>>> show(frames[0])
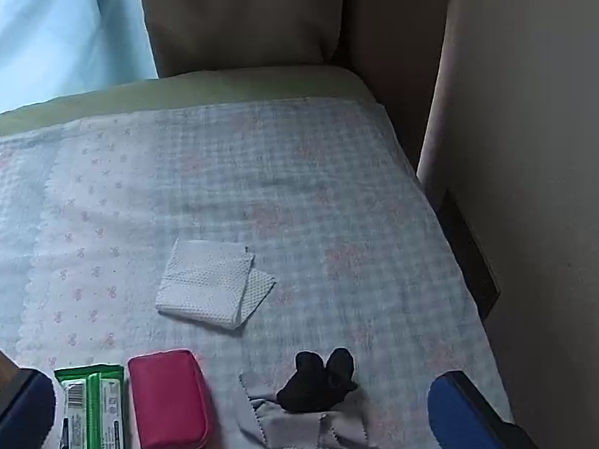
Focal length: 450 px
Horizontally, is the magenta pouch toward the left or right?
left
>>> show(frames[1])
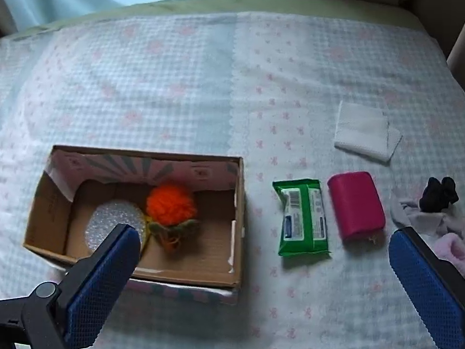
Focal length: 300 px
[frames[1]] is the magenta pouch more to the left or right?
right
